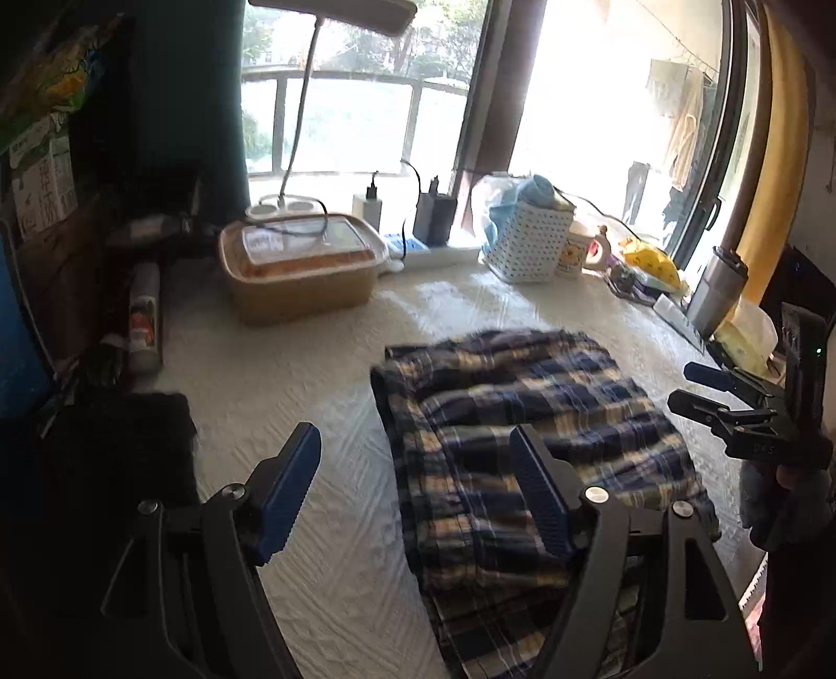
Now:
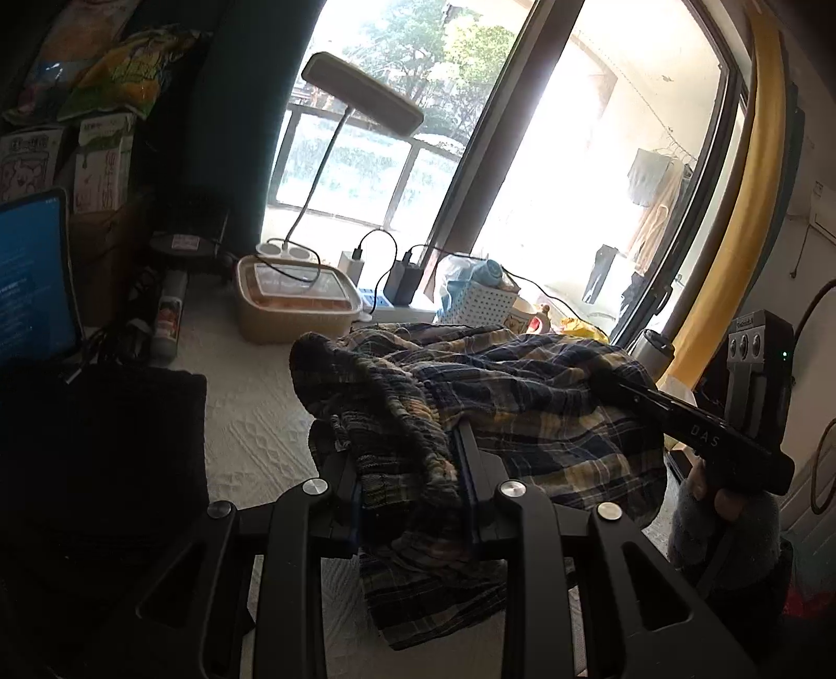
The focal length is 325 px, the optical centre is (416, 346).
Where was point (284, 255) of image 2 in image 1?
[281, 212]
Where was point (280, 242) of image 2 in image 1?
[274, 198]
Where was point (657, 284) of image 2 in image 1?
[704, 197]
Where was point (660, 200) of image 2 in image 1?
[685, 109]
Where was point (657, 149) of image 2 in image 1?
[670, 58]
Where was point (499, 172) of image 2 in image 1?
[522, 78]
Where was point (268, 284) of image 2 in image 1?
[262, 250]
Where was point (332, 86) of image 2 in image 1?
[290, 2]
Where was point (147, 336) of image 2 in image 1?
[124, 352]
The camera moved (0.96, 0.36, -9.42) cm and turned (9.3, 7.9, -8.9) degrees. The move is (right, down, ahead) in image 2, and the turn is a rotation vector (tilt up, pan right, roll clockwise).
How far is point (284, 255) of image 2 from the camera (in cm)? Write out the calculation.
In image 1: (281, 212)
Lens distortion: too large to triangulate
Estimated depth ≈ 41.6 cm
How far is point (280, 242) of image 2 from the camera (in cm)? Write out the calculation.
In image 1: (274, 198)
Lens distortion: too large to triangulate
Estimated depth ≈ 43.9 cm
